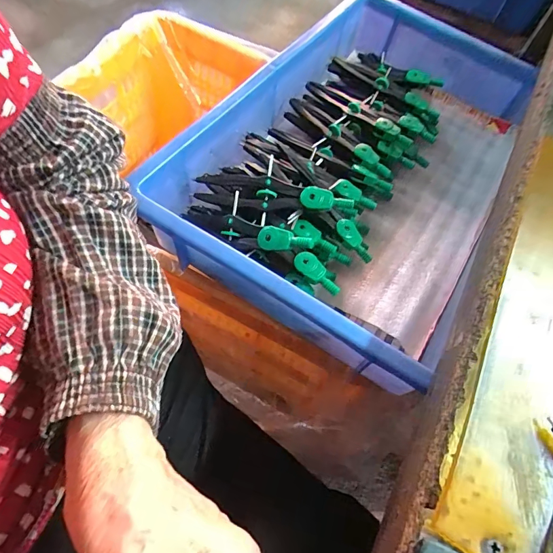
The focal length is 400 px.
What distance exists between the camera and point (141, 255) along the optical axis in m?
0.253

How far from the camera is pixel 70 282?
8.40 inches

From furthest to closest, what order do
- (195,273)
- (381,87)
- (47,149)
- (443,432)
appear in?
(381,87), (195,273), (47,149), (443,432)

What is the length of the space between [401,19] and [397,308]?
393 millimetres

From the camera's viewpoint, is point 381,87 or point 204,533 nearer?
point 204,533

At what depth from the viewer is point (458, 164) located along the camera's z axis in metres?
0.487

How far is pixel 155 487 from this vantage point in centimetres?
16.4

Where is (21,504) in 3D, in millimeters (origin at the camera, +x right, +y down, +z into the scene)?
(-139, 125, 209)

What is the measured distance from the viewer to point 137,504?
155 millimetres

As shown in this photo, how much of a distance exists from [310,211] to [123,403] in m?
0.228

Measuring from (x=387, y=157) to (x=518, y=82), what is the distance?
0.216m

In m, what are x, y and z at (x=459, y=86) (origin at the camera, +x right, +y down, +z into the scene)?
(0.235, -0.243, 0.525)

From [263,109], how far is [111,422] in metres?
0.351

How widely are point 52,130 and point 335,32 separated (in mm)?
373

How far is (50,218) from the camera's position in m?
0.233

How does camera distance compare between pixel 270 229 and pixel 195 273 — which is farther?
pixel 195 273

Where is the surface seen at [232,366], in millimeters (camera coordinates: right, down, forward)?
(-56, 115, 497)

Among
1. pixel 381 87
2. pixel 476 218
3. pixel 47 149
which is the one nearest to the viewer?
pixel 47 149

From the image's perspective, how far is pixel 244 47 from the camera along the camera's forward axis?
22.05 inches

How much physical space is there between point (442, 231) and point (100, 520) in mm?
389

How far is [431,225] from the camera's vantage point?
424mm

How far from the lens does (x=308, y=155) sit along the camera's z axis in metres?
0.398
